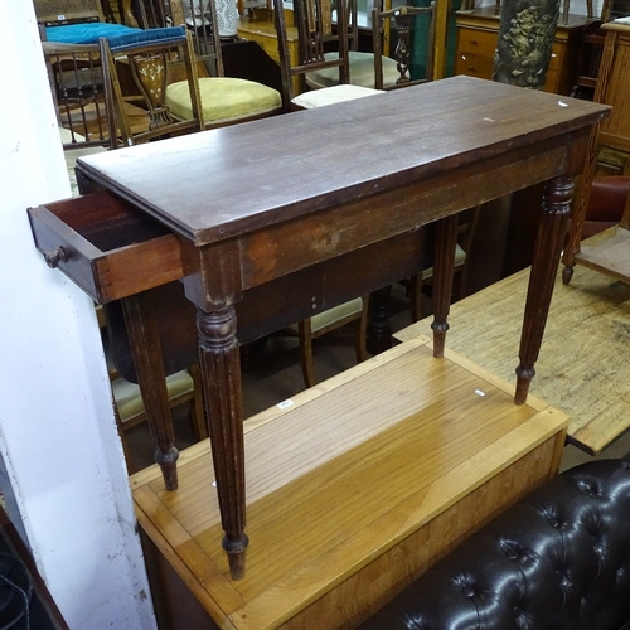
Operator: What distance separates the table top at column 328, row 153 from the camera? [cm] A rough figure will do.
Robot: I'd say 193 cm.
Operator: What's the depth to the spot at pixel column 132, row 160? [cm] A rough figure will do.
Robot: Looks like 192 cm.
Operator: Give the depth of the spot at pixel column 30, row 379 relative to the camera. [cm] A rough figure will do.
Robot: Roughly 195 cm.
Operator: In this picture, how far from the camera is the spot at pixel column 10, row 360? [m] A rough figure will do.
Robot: 1.91 m.
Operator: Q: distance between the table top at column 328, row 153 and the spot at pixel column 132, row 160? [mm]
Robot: It comes to 349 mm.
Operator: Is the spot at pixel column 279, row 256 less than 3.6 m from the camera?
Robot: Yes.
